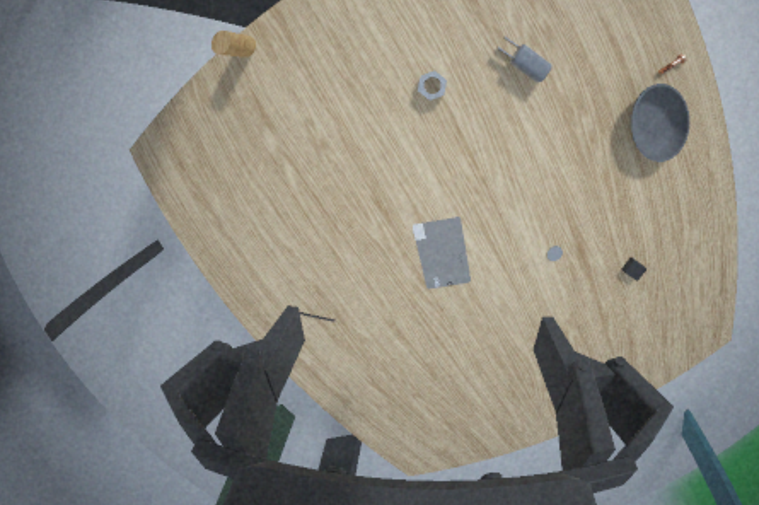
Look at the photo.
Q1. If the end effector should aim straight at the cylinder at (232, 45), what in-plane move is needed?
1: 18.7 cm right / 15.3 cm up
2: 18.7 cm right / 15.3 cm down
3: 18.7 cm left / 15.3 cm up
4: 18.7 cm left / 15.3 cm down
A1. 3

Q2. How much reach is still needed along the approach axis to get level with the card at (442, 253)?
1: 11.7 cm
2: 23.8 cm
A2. 2

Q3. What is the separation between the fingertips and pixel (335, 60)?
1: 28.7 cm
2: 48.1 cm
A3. 1

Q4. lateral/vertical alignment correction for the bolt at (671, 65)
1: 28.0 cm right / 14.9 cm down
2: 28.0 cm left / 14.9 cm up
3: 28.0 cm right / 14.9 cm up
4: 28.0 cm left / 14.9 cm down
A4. 3

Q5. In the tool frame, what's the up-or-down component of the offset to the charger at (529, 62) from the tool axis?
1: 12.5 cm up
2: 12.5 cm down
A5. 1

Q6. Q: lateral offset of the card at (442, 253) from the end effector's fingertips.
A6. 1.9 cm right

